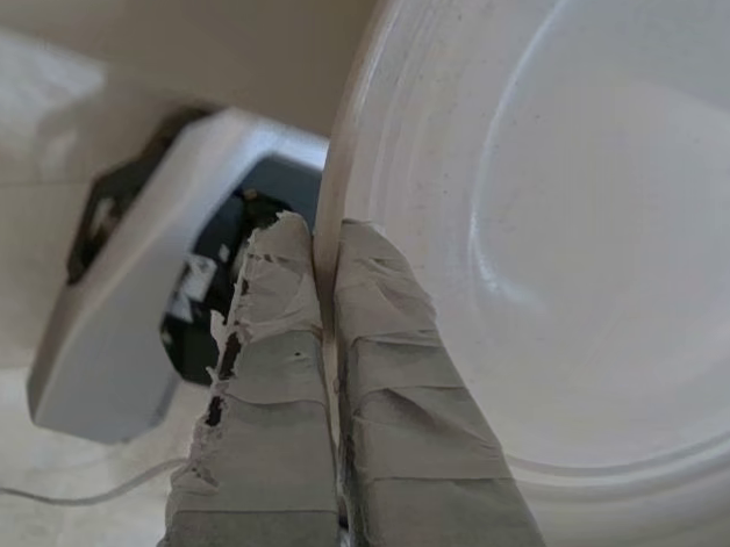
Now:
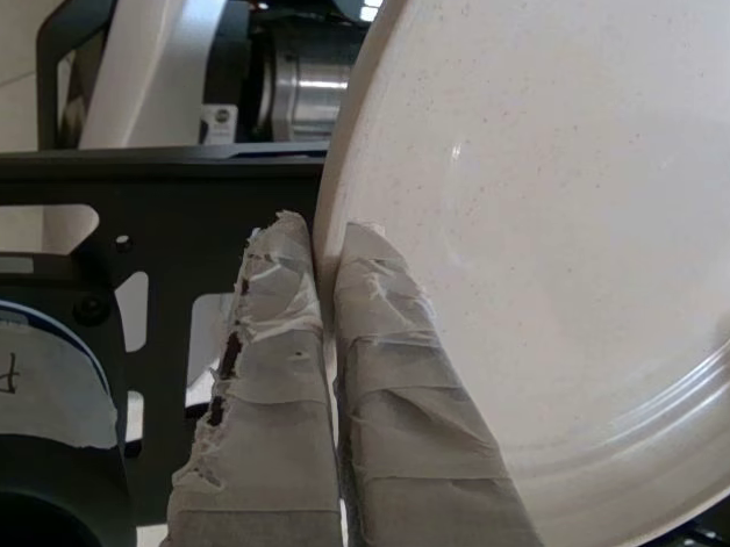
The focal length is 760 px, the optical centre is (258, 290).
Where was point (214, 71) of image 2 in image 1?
[205, 236]
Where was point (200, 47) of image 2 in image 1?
[196, 223]
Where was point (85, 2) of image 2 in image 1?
[130, 171]
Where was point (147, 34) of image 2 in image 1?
[163, 204]
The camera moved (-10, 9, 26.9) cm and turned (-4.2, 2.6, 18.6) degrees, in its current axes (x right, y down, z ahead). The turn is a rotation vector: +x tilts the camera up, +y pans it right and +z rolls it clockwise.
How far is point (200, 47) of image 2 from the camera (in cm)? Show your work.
In image 1: (196, 223)
Lens distortion: small
With the camera's turn undone = (196, 223) rotated by (4.2, -2.6, -18.6) degrees = (134, 196)
Disparity in y = 196 − 47 = 149 px
Pixels from centre = 196 − 290 = -94 px
Depth = (focal length × move down − pixels from centre × move ahead) / disparity = (760 × 9 − (-94) × 26.9) / 149 = (6840 − (-2528.6)) / 149 = 9368.6 / 149 = 62.9 cm
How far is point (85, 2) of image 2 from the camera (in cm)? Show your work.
In image 1: (130, 171)
Lens distortion: small
With the camera's turn undone = (130, 171) rotated by (4.2, -2.6, -18.6) degrees = (52, 167)
Disparity in y = 167 − 2 = 165 px
Pixels from centre = 167 − 290 = -123 px
Depth = (focal length × move down − pixels from centre × move ahead) / disparity = (760 × 9 − (-123) × 26.9) / 165 = (6840 − (-3308.7)) / 165 = 10148.7 / 165 = 61.5 cm
